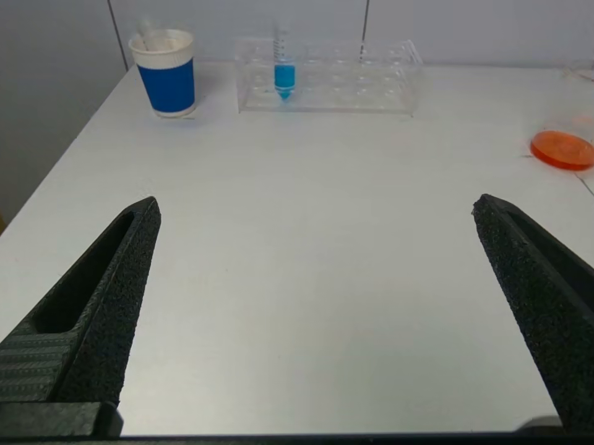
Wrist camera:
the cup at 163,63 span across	63 millimetres
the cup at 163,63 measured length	113 millimetres
